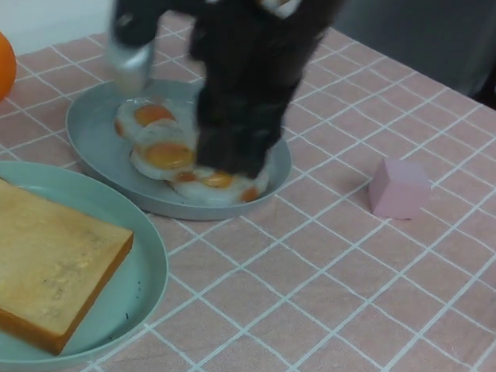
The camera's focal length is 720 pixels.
Input: In the actual world, the toast located at (13,260) is how far from the pale purple block located at (401,184)?
Output: 316 millimetres
Input: Tell me the width of the pale purple block in the real world.
Output: 45 millimetres
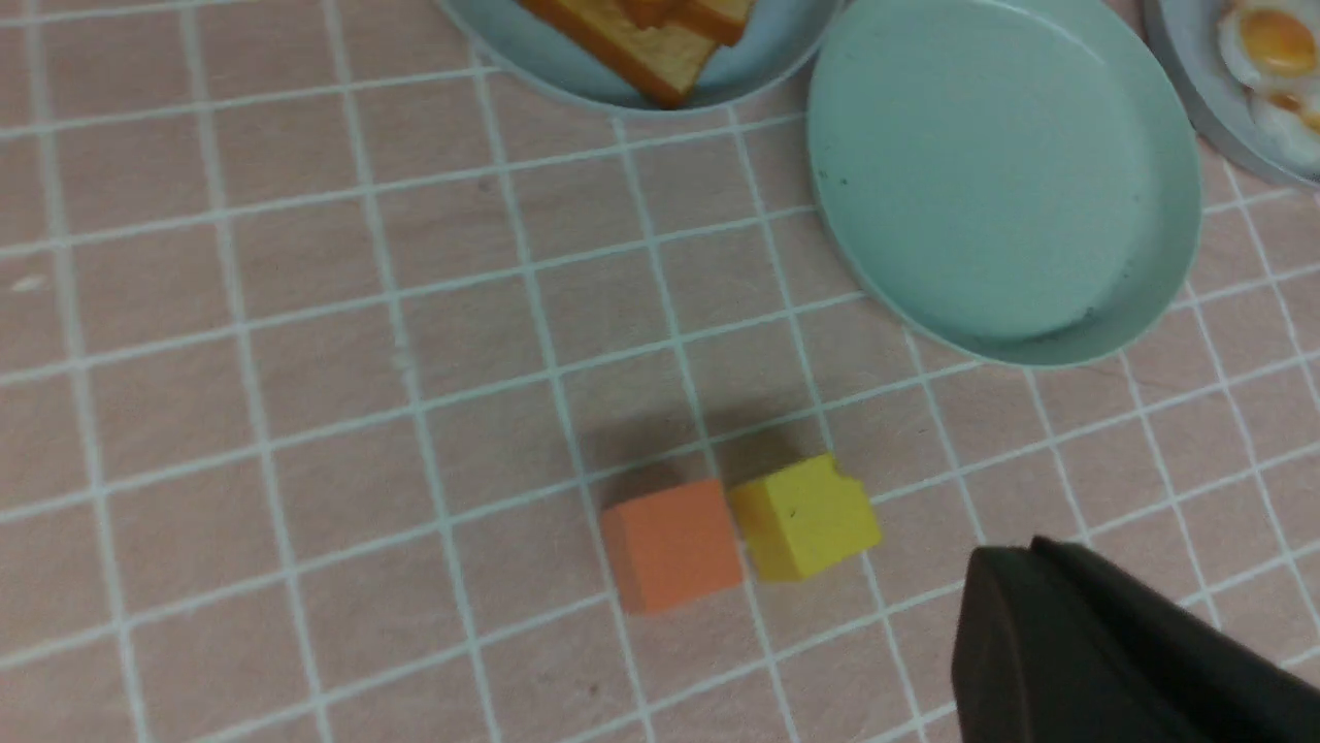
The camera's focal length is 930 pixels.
Input: In the actual world, the plate located at (1005,166) is how far from the yellow block located at (804,514)?
Output: 204 millimetres
Input: Tell me the width of the orange block located at (671,543) in the real world.
Output: 41 millimetres
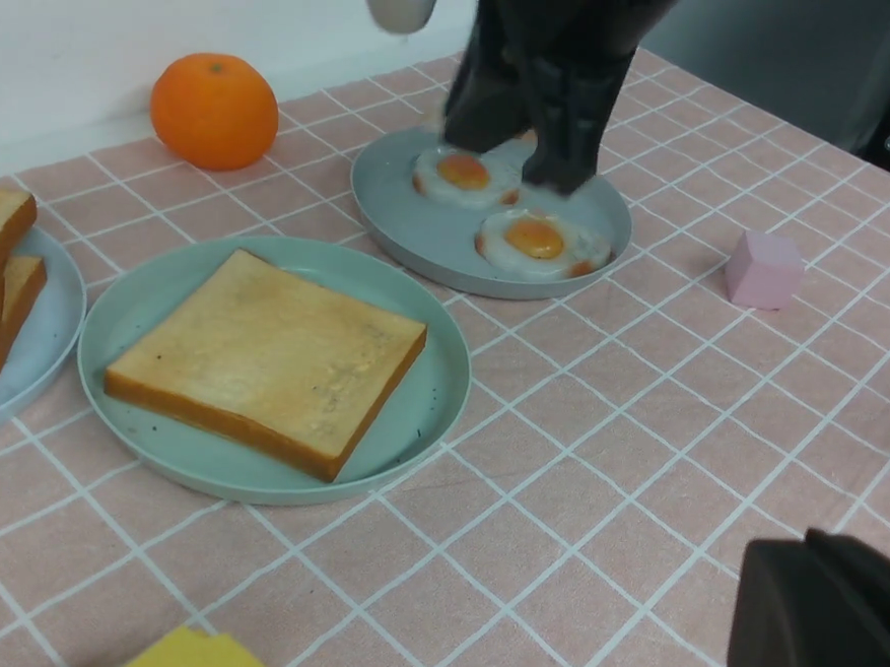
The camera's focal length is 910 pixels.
Input: In the actual world, the toast located at (271,363) is how far from the plate located at (199,460)?
Output: 60 millimetres
Input: Tell me the width of the toast located at (271,363) in the real world.
Output: 115 millimetres
